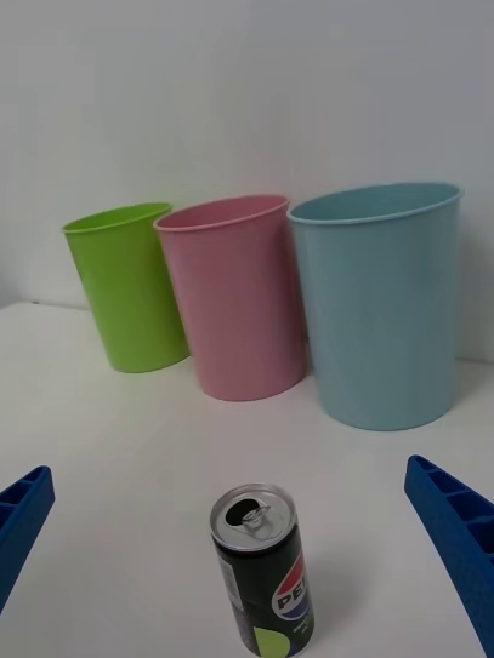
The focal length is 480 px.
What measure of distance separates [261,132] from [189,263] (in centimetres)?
21.8

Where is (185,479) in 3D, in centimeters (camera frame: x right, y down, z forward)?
(-6.2, 15.1, 47.3)

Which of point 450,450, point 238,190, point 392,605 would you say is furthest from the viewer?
point 238,190

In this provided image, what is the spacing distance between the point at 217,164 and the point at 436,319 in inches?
15.20

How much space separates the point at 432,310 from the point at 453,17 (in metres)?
0.281

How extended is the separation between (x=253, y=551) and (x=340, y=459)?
8.70 inches

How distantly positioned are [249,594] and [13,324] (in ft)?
3.025

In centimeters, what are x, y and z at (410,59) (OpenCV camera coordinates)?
(16.6, -27.4, 49.4)

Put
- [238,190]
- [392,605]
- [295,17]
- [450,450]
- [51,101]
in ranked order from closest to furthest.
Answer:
1. [392,605]
2. [450,450]
3. [295,17]
4. [238,190]
5. [51,101]

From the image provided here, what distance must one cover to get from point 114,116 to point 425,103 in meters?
0.468

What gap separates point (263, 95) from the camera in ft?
1.954

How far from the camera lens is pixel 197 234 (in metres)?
0.505

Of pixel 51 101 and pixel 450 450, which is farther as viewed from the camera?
pixel 51 101

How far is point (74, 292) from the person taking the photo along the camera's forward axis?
1010mm

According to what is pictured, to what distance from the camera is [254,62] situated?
1.927 ft

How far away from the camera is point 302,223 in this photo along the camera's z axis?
441mm

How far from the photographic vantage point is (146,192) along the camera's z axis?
0.769 m

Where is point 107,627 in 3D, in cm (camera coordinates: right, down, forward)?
(-10.1, 21.8, 33.5)

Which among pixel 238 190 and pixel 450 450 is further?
pixel 238 190

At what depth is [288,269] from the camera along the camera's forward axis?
55.5cm

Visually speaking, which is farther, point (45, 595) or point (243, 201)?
point (243, 201)

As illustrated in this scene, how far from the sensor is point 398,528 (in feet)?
1.236

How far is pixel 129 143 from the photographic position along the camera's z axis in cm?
74.9
